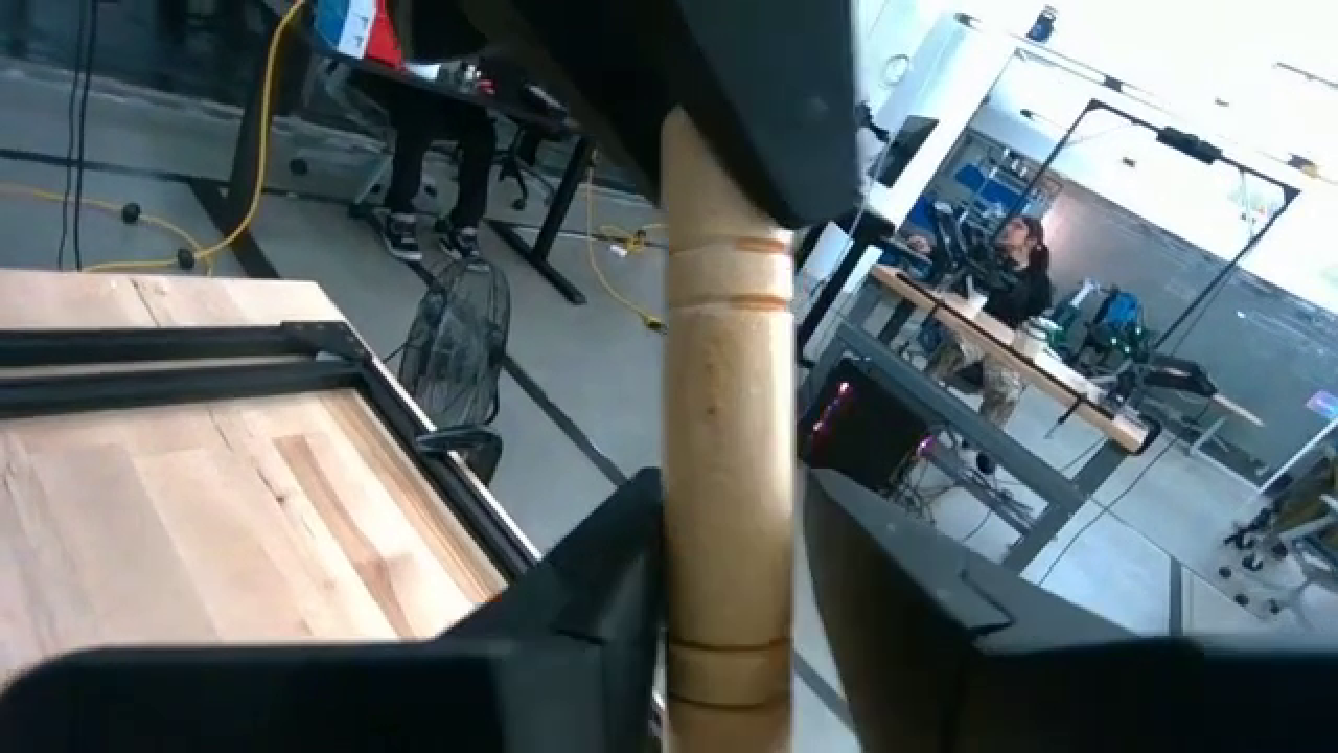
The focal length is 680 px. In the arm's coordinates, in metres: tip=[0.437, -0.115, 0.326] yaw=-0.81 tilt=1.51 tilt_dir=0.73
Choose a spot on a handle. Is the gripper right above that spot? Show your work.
Handle: at (728, 419)
Going straight down, the gripper lands: below the image
Offset right in the image ≈ -0.014 m
Offset up in the image ≈ -0.016 m (as if seen from straight overhead; perspective puts the point's pixel above the landing spot)
Image right, in the arm's axes = (cos(yaw), sin(yaw)) = (cos(-0.81), sin(-0.81)) = (0.689, -0.724)
Image up, in the arm's axes = (-sin(yaw), cos(yaw)) = (0.724, 0.689)
Move = offset right × image right + offset up × image up = -0.014 × (0.689, -0.724) + (-0.016) × (0.724, 0.689) = (-0.021, -0.001) m
New position = tip + move = (0.437, -0.115) + (-0.021, -0.001) = (0.416, -0.116) m
Length of the move = √((-0.021)² + (-0.001)²) = 0.021 m
Lined up (within 0.02 m)? 0.021 ≥ 0.02, so no
